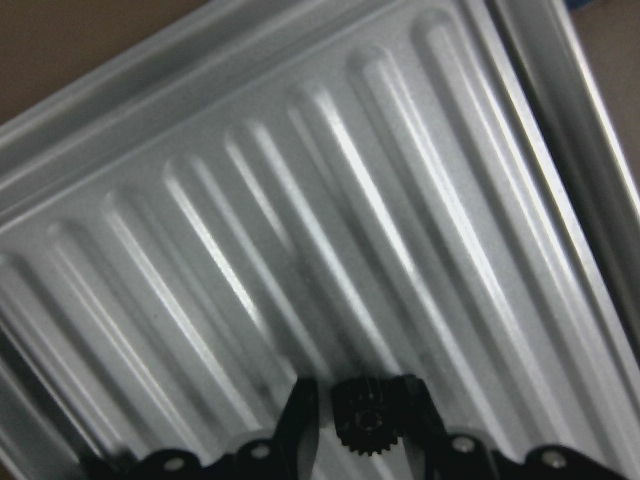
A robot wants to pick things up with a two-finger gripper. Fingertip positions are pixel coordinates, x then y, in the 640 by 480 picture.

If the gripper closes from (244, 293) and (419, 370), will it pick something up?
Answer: No

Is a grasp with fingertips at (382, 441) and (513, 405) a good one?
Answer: No

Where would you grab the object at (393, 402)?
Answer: [[300, 429], [433, 396]]

